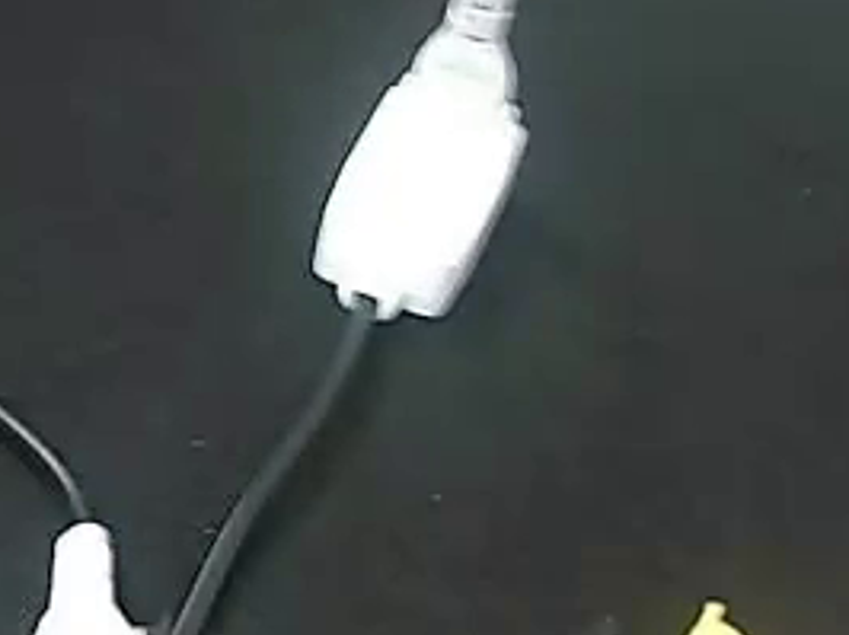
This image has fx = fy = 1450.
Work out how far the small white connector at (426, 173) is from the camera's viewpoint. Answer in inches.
11.2 in
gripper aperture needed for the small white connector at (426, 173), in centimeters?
3.0 cm
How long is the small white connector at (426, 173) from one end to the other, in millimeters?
62 mm
